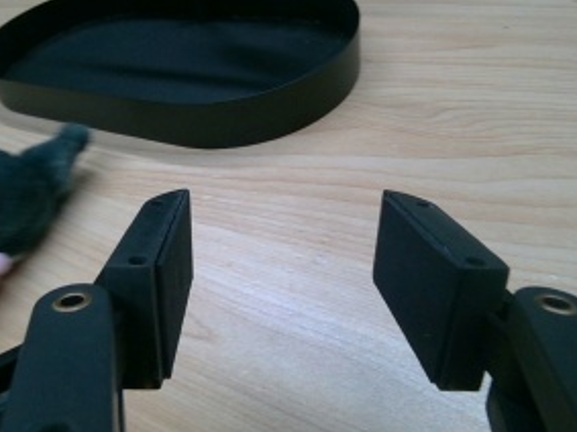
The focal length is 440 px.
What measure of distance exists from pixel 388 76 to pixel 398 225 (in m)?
0.193

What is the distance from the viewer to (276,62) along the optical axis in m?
0.293

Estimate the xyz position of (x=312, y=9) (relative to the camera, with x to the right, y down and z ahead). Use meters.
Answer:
(0.017, -0.148, 0.316)

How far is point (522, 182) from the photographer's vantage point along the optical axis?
0.651 feet

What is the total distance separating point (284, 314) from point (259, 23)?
250 mm

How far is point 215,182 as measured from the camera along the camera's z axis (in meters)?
0.223

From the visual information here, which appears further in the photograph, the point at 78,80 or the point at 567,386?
the point at 78,80

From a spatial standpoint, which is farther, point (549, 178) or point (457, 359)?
point (549, 178)

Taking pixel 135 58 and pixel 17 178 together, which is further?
pixel 135 58

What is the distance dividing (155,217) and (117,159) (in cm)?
17.6

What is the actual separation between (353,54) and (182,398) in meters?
0.195

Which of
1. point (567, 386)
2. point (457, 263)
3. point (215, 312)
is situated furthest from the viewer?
point (215, 312)

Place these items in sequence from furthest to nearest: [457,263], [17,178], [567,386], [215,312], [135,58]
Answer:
1. [135,58]
2. [17,178]
3. [215,312]
4. [457,263]
5. [567,386]

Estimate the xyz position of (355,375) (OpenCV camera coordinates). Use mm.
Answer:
(22, 53, 149)

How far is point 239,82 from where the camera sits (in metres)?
0.281

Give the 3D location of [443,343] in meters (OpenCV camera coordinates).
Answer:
(0.027, 0.023, 0.081)

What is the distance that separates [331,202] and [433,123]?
2.92 inches

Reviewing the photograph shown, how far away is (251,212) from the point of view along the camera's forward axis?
0.672 ft

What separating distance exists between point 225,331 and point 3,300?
0.107 metres

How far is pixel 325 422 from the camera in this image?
0.140m

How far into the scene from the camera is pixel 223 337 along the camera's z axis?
163 millimetres

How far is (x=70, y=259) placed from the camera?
0.199 metres

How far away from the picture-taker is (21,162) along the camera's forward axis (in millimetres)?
200
